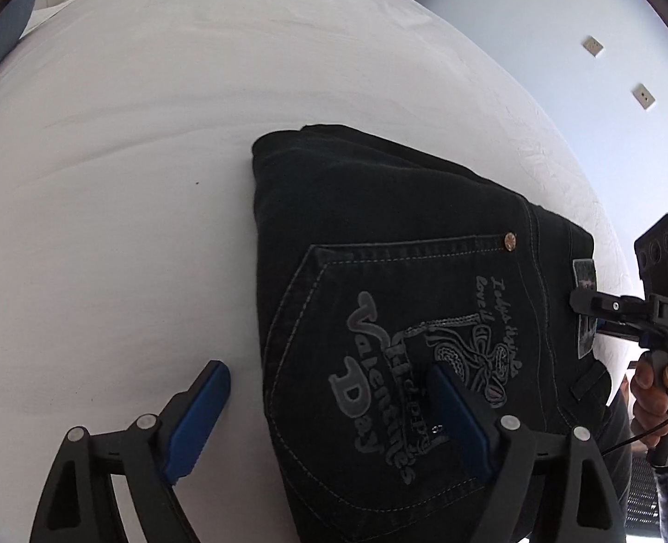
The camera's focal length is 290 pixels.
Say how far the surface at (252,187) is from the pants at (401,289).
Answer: roughly 9.7 centimetres
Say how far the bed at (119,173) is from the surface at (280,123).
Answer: roughly 11.2 centimetres
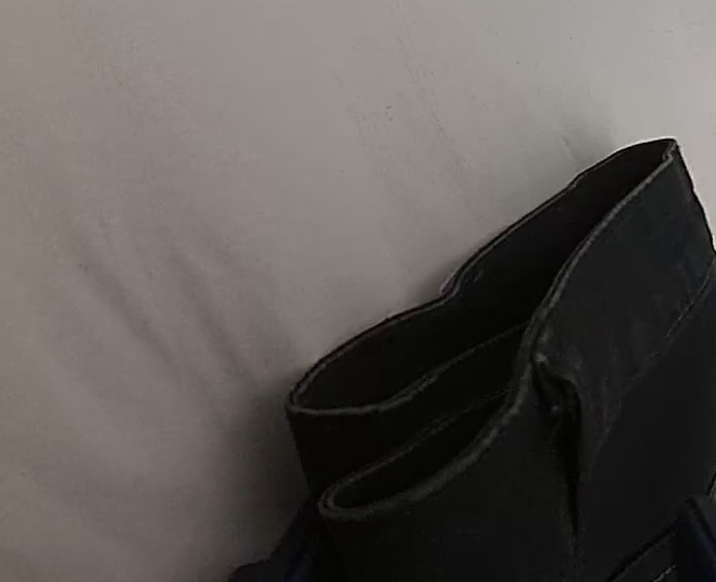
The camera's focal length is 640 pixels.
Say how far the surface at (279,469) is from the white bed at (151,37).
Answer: roughly 10.1 centimetres
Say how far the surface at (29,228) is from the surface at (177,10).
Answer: roughly 6.6 centimetres
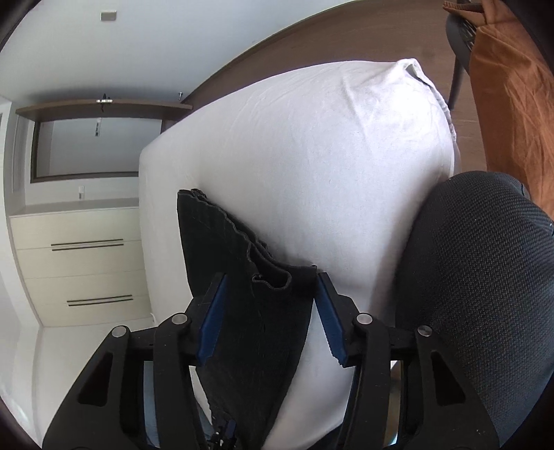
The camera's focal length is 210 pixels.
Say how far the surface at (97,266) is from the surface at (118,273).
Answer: roughly 32.7 centimetres
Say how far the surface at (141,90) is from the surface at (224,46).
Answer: roughly 113.3 centimetres
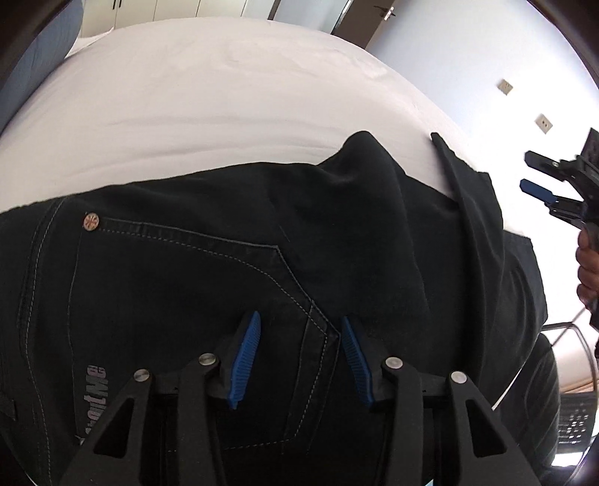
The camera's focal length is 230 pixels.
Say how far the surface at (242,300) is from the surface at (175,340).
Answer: roughly 4.4 centimetres
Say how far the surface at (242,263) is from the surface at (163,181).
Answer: roughly 8.2 centimetres
